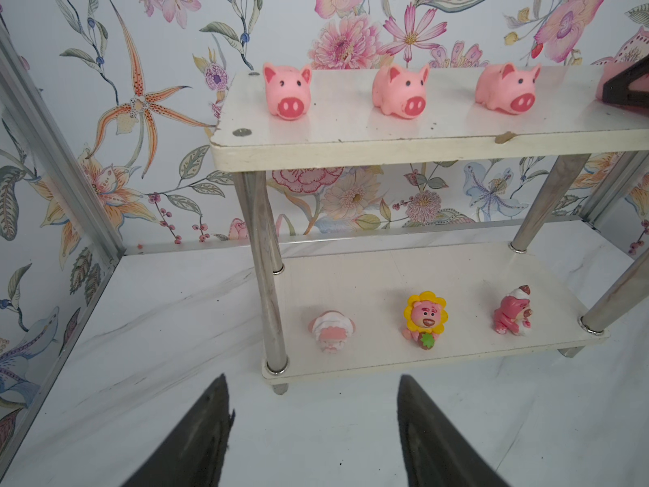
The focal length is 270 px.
How far must the end effector move forward until its tips are level with the whitish round-headed figurine located at (332, 328)? Tell me briefly.
Approximately 189 mm.
How far must the end effector travel sideways and vertically to aim directly at the pink pig located at (506, 85)? Tell me briefly.
The move is 137 mm right and 91 mm up.
How far away along the pointing direction is the two-tier white chrome-legged rack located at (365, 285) from the gripper fingertips? Tell me briefly.
Around 307 mm to go.
Looking at the gripper, is the two-tier white chrome-legged rack off to its left or its right? Tell me briefly.
Pretty sure it's right.
How far does the arm still need to advance before the fingertips are even with the pink pig located at (506, 85)? Tell me briefly.
I'd say 157 mm.
For alignment with the whitish round-headed figurine located at (332, 328), what lateral step should the arm take? Tell me briefly.
Something like 23 mm right.
